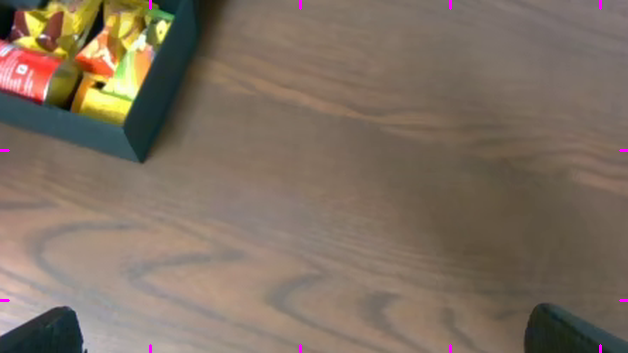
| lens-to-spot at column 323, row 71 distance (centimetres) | 54.9 |
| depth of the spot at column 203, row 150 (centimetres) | 48.8 |
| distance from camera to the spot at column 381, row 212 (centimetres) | 49.2 |
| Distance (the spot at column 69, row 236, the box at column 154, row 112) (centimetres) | 14.7 |
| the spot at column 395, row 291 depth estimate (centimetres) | 46.2 |
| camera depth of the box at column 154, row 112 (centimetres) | 46.3 |
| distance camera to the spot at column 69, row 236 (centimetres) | 43.3 |
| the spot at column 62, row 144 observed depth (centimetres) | 46.6 |
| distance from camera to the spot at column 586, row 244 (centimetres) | 51.4 |
